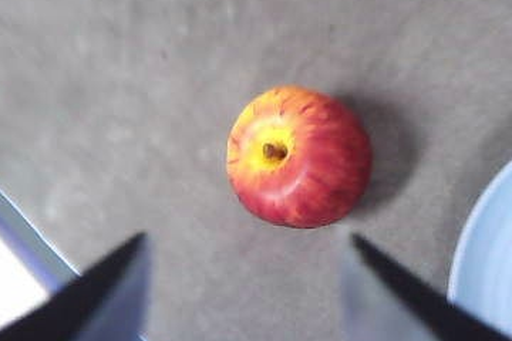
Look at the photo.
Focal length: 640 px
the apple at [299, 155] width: 7.6 centimetres
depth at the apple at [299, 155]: 30.9 centimetres
